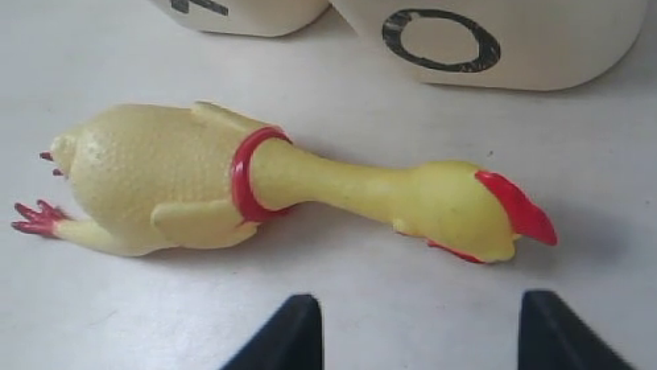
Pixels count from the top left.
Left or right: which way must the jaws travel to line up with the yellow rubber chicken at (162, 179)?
left

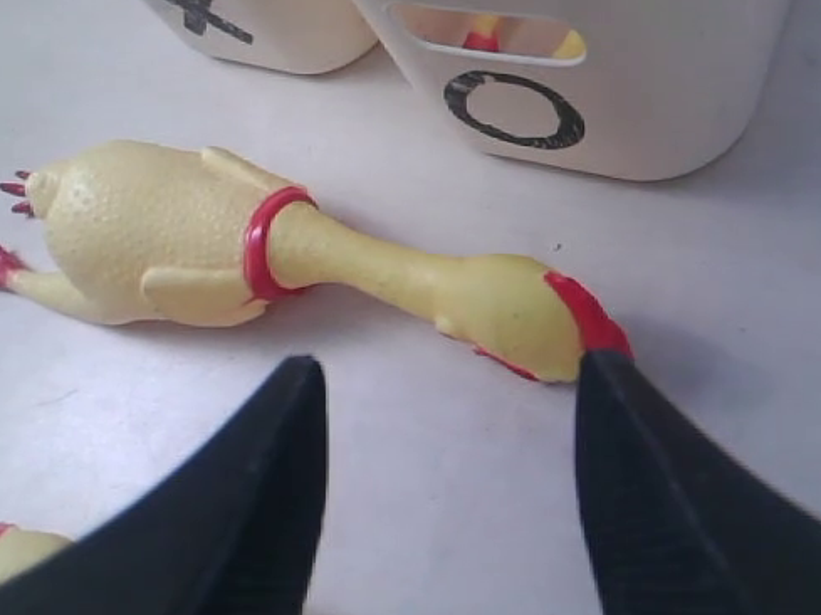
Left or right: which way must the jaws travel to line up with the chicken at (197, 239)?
left

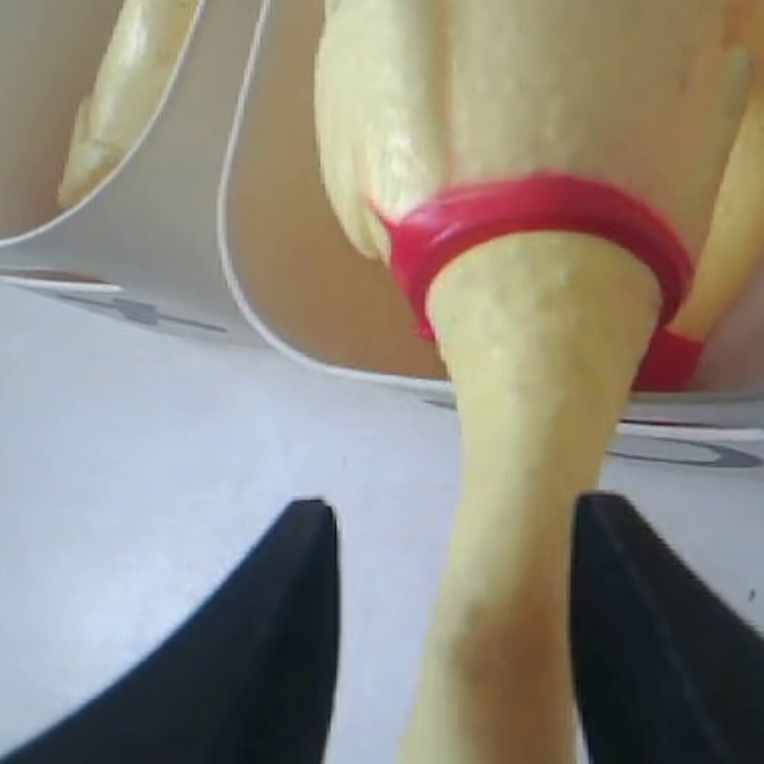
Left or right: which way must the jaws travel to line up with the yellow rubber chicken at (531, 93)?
right

